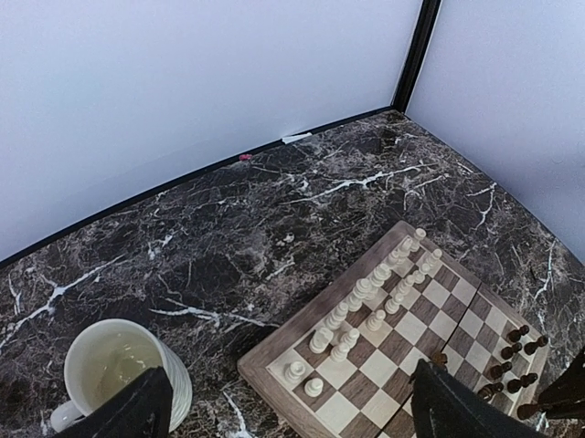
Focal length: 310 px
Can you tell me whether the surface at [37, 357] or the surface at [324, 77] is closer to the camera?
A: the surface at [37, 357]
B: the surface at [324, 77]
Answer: A
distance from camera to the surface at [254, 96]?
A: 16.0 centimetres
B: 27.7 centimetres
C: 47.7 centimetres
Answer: C
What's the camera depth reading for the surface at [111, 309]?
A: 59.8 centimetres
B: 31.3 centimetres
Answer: B
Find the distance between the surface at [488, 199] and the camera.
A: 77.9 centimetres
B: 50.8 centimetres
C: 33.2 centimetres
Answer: B
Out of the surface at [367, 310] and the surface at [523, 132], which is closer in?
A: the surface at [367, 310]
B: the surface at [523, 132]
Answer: A
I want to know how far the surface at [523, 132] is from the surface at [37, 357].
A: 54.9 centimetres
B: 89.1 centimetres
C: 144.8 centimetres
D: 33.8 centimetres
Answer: B
